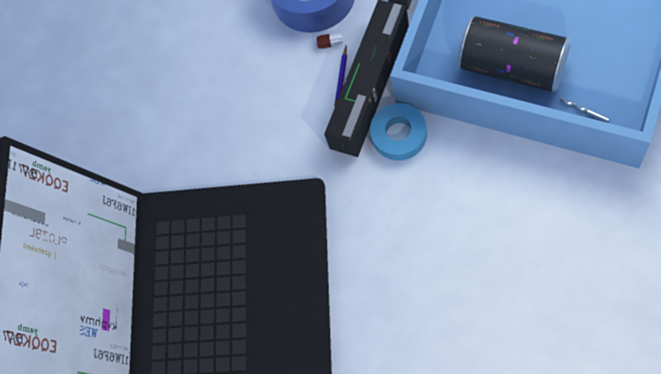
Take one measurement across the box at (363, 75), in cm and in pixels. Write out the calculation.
Real size: about 5.0 cm
Edge pixels: (349, 70), (385, 84)
Size in the image = sqrt((385 - 349)^2 + (84 - 70)^2) = 39 px
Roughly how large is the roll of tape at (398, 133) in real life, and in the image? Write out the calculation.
Real size: about 7.1 cm
Edge pixels: (398, 104), (398, 160)
Size in the image = 160 - 104 = 56 px
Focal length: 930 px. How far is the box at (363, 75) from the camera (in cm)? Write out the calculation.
Depth = focal length * real size / size in the image = 930 * 5.0 / 39 = 119.2 cm
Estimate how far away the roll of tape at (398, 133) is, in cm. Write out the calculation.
Depth = focal length * real size / size in the image = 930 * 7.1 / 56 = 117.9 cm
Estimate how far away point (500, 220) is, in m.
1.082
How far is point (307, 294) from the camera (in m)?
1.071
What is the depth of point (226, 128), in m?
1.178
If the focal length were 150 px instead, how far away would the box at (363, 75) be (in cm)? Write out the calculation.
Depth = focal length * real size / size in the image = 150 * 5.0 / 39 = 19.2 cm
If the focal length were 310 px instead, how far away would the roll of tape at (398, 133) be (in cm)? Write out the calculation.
Depth = focal length * real size / size in the image = 310 * 7.1 / 56 = 39.3 cm
